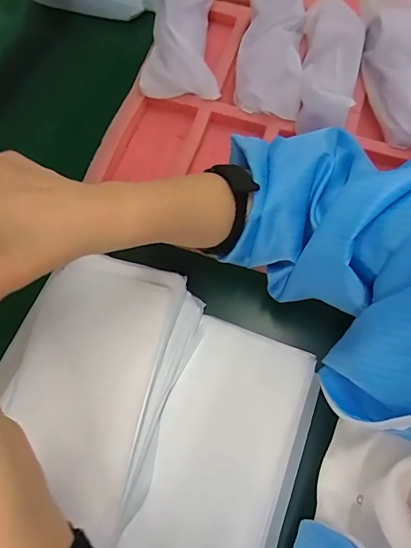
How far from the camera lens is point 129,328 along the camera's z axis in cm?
41.5

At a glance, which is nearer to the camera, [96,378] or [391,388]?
[391,388]

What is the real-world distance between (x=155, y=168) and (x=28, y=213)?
0.239 m

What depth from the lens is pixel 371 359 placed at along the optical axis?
27.8 cm

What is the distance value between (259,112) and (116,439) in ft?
1.191

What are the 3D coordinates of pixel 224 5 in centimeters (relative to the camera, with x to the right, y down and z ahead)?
(2.5, -35.0, 51.5)

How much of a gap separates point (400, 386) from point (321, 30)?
38.7 centimetres

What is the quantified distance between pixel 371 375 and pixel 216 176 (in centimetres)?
19.0

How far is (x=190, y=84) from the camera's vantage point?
46.2 cm

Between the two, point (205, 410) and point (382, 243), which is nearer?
point (382, 243)

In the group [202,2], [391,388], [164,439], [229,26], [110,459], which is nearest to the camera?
[391,388]

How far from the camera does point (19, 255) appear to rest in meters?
0.265

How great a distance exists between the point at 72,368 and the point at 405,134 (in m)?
0.403

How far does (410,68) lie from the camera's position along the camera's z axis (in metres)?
0.417

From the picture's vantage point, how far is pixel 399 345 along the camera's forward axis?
258 mm

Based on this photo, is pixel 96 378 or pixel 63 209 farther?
pixel 96 378

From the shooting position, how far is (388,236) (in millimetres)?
281

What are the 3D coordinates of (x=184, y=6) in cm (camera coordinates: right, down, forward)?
(-2.5, -30.8, 45.7)

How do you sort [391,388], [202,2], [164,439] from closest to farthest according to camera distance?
[391,388]
[164,439]
[202,2]

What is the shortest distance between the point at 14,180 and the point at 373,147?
1.183 ft

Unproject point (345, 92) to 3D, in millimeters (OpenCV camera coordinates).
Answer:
(139, -180, 395)

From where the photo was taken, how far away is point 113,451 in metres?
0.387

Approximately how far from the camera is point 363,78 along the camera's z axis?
0.462 m
